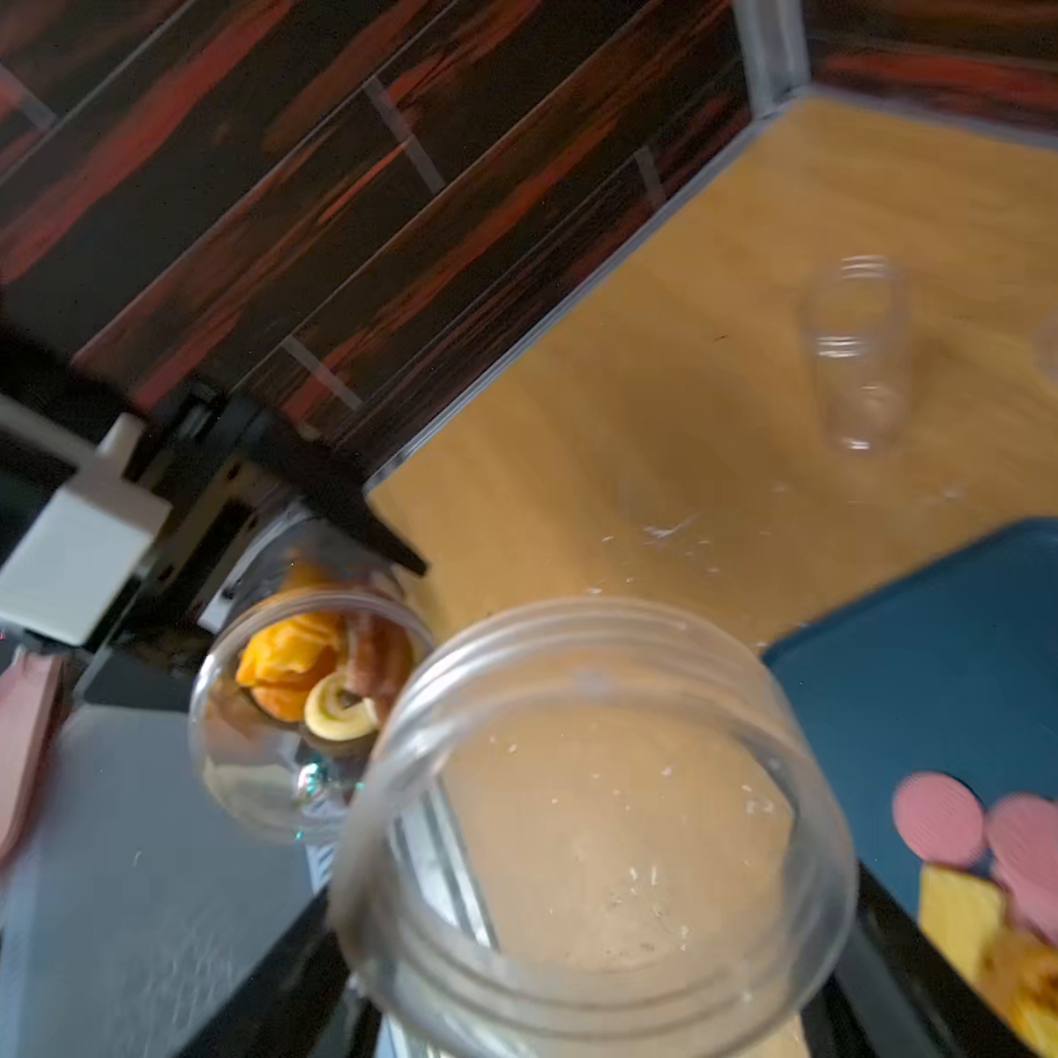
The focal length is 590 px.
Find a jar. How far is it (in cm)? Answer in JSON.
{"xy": [593, 875], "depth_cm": 7.2}
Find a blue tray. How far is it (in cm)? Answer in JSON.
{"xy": [1017, 659], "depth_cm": 33.9}
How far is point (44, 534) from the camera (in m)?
0.126
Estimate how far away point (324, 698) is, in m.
0.162
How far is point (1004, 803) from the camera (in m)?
0.308
